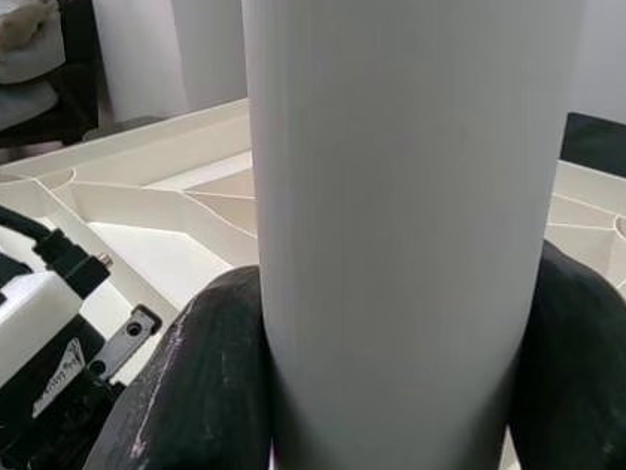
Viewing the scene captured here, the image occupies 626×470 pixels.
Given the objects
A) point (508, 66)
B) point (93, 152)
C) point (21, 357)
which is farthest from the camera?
point (93, 152)

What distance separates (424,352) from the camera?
6.4 cm

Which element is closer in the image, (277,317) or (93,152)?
(277,317)

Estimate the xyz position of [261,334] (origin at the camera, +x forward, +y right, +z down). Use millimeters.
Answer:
(74, -6, 12)

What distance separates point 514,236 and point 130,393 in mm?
44

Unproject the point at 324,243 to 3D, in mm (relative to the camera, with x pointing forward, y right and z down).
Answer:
(62, 1, 1)

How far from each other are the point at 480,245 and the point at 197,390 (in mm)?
32

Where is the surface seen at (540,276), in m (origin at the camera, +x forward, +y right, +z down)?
(0.073, 0.028, 0.005)

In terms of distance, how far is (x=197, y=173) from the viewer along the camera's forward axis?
0.64 m

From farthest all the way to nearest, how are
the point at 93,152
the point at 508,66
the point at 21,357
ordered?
the point at 93,152, the point at 21,357, the point at 508,66

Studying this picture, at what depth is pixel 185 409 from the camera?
0.06 metres

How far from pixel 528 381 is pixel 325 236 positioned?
0.102 ft

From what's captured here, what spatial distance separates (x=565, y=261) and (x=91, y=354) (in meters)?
0.18

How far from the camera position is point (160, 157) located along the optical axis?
24.54 inches

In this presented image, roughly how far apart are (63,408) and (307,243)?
0.604ft

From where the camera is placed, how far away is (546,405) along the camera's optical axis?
0.07 metres

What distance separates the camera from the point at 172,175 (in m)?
0.64

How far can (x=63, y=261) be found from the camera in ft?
0.67

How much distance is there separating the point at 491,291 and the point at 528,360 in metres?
0.01

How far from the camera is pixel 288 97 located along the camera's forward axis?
6.0 centimetres

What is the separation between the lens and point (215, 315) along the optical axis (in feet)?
0.23
